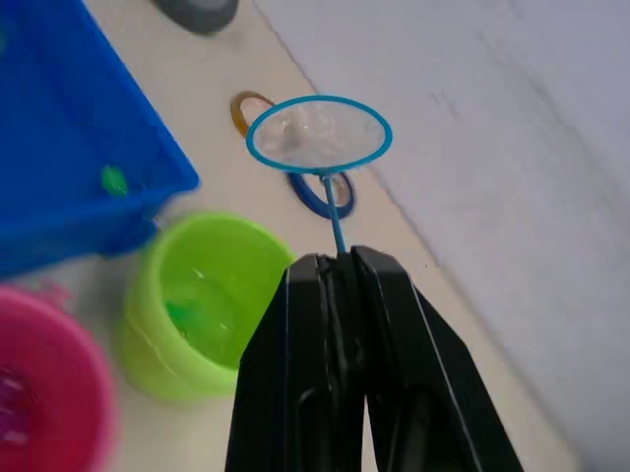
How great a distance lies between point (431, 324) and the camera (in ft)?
0.21

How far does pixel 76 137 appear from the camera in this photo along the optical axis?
317mm

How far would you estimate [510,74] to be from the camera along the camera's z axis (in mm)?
525

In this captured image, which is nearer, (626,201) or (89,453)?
(89,453)

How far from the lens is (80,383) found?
0.20 metres

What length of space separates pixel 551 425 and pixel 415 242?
370mm

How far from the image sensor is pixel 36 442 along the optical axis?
0.668ft

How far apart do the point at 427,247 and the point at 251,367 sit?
602mm

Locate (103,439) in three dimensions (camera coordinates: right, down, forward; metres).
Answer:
(-0.101, 0.100, 0.186)

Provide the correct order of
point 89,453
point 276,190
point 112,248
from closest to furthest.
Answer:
point 89,453 → point 112,248 → point 276,190

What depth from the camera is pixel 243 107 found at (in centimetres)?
50.2

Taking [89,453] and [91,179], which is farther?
[91,179]

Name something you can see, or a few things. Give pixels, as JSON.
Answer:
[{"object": "green fish", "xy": [179, 315]}]

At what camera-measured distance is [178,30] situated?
0.50 metres

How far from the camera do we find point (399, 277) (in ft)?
0.24

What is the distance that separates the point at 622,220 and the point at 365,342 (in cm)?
59.6

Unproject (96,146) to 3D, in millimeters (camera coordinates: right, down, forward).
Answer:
(-180, -72, 323)

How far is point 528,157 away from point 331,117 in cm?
45.1
